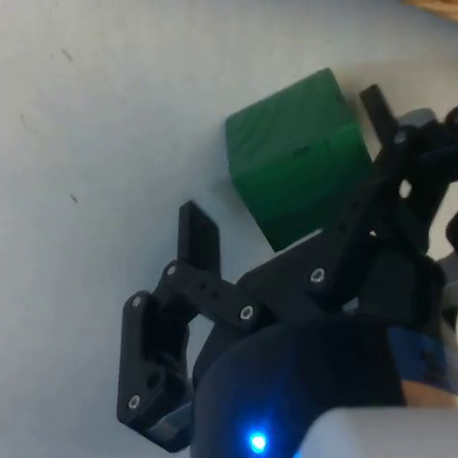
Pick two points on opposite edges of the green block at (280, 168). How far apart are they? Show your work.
True size ≈ 5.0 cm
Endpoints: (237, 192), (359, 126)
Size in pixels = √((359 - 237)² + (192 - 126)²) = 139 px
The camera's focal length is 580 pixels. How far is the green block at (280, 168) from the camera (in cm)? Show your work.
Distance = focal length × true size / size in pixels = 580 × 5.0 / 139 = 20.9 cm
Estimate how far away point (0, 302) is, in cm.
32.3
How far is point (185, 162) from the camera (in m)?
0.269
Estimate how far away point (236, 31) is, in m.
0.232
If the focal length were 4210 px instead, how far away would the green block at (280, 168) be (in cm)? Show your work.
Distance = focal length × true size / size in pixels = 4210 × 5.0 / 139 = 151.4 cm
